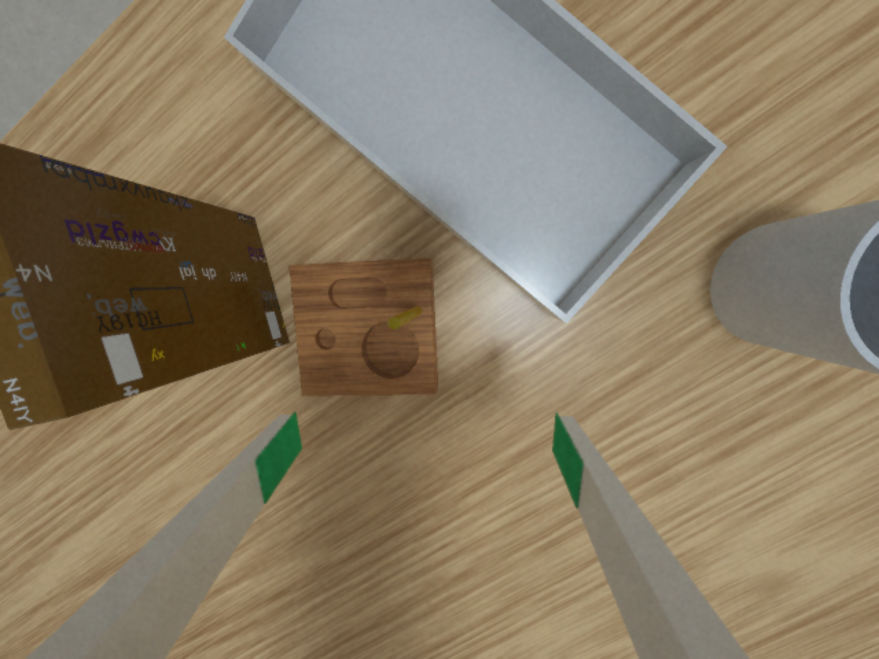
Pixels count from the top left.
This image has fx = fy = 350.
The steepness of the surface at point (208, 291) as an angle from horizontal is 90 degrees.
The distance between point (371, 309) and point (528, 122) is 5 inches.
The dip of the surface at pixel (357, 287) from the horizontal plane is 0 degrees.
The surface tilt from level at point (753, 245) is 89 degrees.
